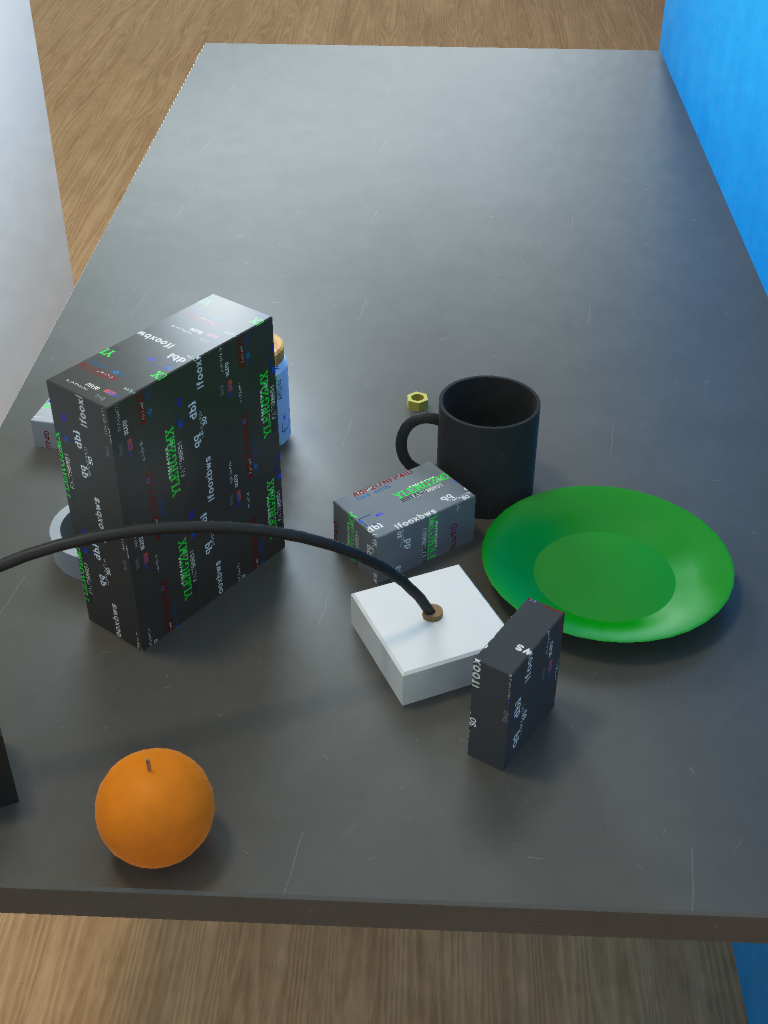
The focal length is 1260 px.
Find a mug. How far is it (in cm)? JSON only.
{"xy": [482, 449], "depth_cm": 105.6}
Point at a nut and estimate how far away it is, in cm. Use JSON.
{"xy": [417, 401], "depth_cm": 123.7}
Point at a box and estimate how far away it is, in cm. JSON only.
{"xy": [406, 519], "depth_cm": 101.9}
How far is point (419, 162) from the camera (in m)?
1.770
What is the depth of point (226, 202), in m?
1.654
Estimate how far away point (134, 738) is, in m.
0.891
